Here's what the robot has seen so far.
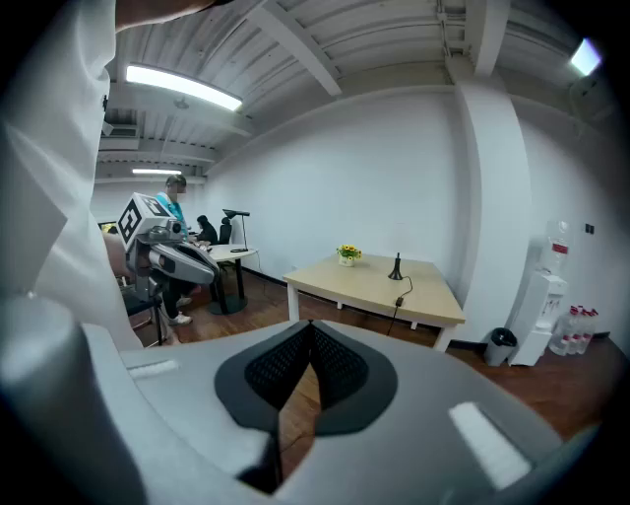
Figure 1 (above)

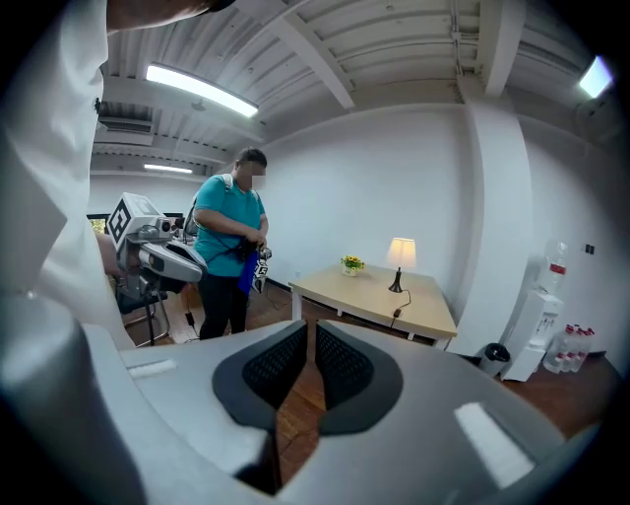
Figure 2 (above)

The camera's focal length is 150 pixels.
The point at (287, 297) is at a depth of 7.2 feet.
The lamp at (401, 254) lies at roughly 2.7 feet from the camera.
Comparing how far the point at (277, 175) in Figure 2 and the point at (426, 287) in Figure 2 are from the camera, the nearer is the point at (426, 287) in Figure 2.
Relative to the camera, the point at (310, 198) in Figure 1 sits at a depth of 6.3 feet.
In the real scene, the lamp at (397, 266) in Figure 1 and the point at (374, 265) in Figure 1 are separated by 1.0 feet, point to point.
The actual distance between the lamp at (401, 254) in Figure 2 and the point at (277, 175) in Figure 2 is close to 7.5 feet.
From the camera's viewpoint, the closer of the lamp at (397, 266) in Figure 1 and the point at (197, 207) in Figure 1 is the lamp at (397, 266) in Figure 1.
